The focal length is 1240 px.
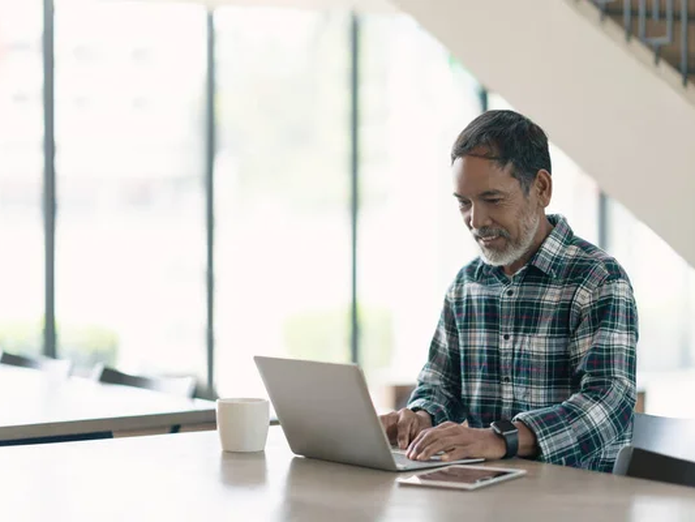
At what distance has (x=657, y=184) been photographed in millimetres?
4432

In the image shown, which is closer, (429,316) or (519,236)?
(519,236)

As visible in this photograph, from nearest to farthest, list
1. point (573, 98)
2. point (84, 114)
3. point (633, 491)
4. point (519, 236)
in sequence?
1. point (633, 491)
2. point (519, 236)
3. point (573, 98)
4. point (84, 114)

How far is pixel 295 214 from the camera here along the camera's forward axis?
7624mm

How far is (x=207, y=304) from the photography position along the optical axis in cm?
743

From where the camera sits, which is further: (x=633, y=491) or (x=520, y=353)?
(x=520, y=353)

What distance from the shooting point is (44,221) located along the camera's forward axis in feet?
23.1

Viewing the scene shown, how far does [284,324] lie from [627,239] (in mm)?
2483

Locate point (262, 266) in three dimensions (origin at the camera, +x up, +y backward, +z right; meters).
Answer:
(-0.04, -7.54, -0.51)

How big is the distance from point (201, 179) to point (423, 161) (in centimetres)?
145

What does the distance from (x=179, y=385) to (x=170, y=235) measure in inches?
146

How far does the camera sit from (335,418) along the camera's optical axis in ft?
7.09

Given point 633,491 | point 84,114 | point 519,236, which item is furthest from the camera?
point 84,114

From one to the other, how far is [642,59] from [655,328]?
4.24 m

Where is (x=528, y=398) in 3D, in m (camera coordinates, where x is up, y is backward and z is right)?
(-0.30, -2.68, 0.39)

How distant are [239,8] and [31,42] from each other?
4.00 ft

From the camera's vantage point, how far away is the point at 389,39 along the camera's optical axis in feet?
25.4

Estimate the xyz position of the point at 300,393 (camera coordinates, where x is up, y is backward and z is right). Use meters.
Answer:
(-0.24, -2.21, -0.08)

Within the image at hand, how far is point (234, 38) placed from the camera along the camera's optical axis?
7385 mm

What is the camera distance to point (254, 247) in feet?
24.7

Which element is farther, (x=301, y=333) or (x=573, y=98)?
(x=301, y=333)

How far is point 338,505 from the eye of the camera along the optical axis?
1.81 meters

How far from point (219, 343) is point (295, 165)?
118 centimetres
